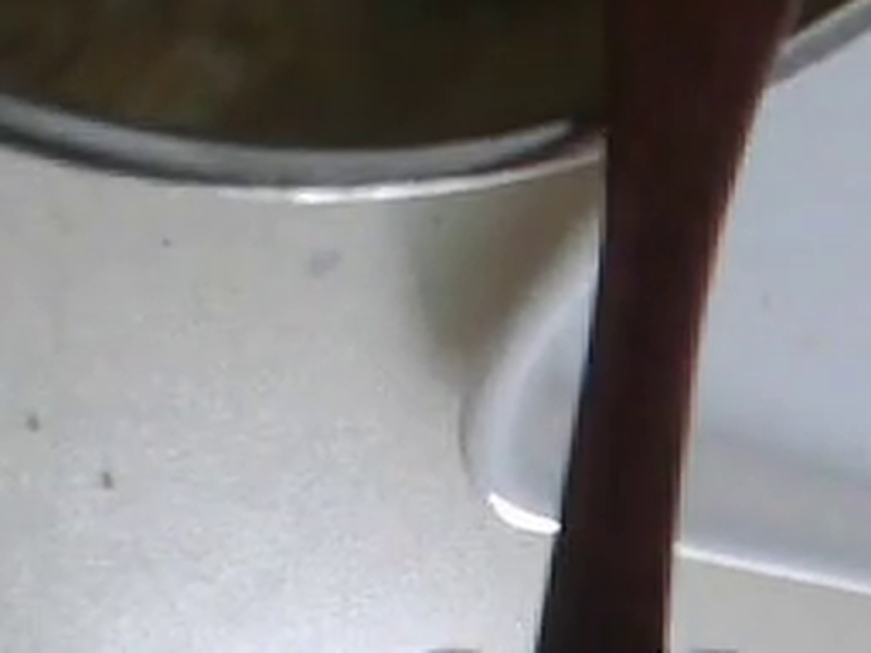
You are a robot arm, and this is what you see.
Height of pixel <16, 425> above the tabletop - 0.0 centimetres.
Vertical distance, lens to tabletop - 14.7 centimetres.
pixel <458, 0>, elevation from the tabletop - 5.3 centimetres.
